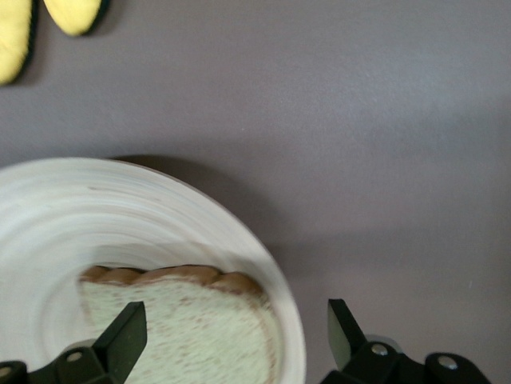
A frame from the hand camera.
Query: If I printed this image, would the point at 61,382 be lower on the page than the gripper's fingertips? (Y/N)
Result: Y
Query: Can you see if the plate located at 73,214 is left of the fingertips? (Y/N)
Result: Y
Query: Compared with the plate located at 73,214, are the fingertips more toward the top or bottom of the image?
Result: bottom
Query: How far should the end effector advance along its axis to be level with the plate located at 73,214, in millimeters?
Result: 55 mm
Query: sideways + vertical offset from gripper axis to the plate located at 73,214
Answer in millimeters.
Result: left by 116 mm; up by 39 mm
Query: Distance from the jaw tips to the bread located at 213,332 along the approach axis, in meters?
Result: 0.045 m
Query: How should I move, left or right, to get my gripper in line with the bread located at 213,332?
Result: left
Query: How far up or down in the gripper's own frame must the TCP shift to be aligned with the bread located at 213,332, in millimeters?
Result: down by 42 mm
